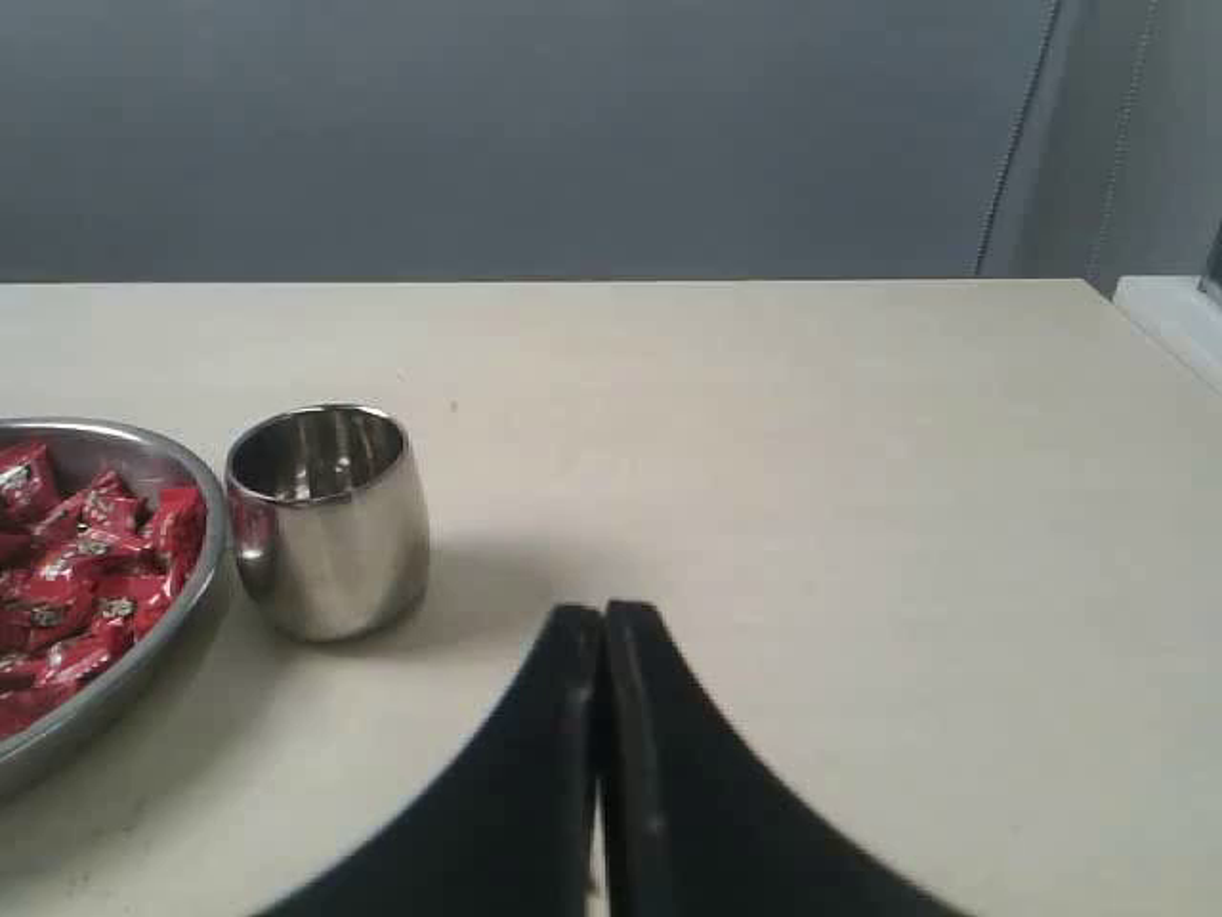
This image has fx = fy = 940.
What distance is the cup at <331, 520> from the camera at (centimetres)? 33 cm
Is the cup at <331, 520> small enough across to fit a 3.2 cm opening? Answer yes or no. No
